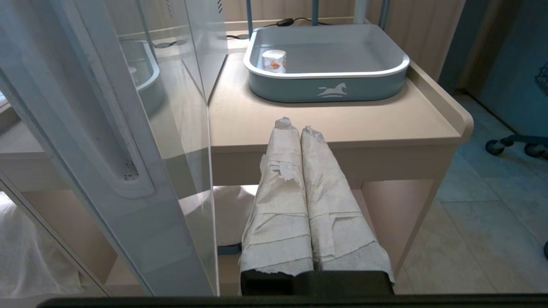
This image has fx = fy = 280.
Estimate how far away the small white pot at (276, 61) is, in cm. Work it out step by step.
Actual span ≈ 5.1 cm
Endpoints: (261, 61), (285, 61)
Span in pixels = 285 - 261 = 24 px
Distance = focal length × actual span / span in pixels = 280 × 5.1 / 24 = 59.5 cm
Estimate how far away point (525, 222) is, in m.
1.335
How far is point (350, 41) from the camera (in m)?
0.790
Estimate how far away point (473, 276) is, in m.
1.162
